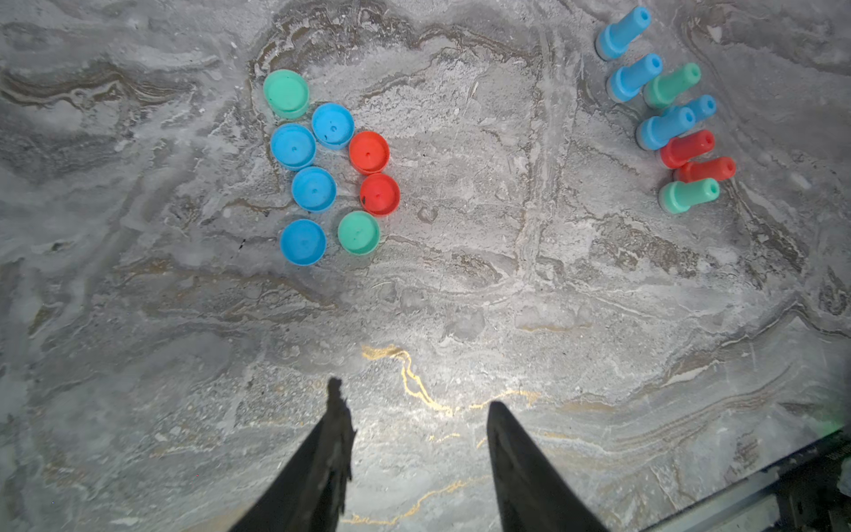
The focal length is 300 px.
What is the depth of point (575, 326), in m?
0.232
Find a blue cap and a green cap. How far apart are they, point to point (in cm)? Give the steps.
Blue cap: at (294, 145), depth: about 18.6 cm
Green cap: at (285, 85), depth: about 18.8 cm
Gap across the image: about 3.6 cm
Depth gap = 18.8 - 18.6 = 0.2 cm
Straight-line distance = sqrt(gap across the image^2 + depth gap^2) = sqrt(3.6^2 + 0.2^2) = 3.6 cm
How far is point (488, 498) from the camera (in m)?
0.202
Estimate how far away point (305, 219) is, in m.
0.180
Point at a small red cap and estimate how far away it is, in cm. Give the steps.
Location: (379, 189)
Edge pixels: (360, 195), (400, 195)
Span in pixels = 400 - 360 = 40 px
Physical span: about 2.6 cm
Distance from the camera = focal length * physical span / span in pixels = 300 * 2.6 / 40 = 19.5 cm
